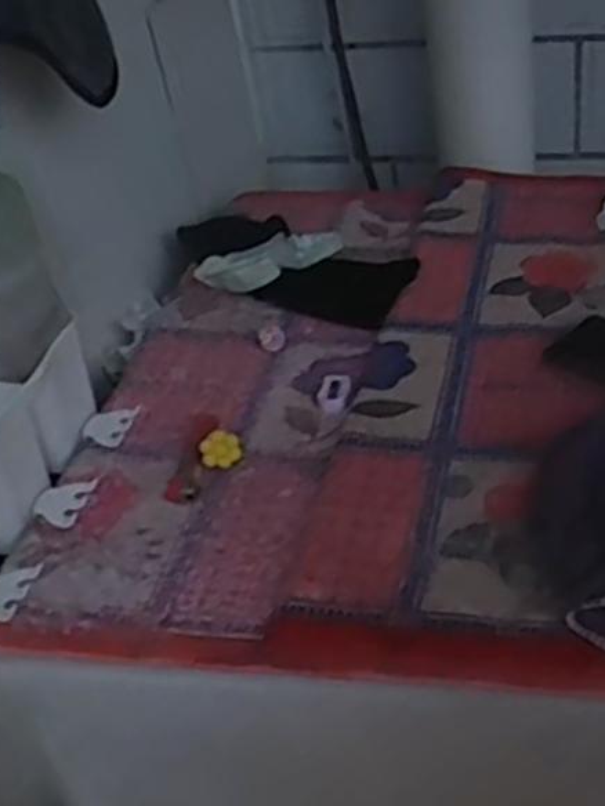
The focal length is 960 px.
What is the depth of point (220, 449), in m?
0.661
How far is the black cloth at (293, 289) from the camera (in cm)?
87.5
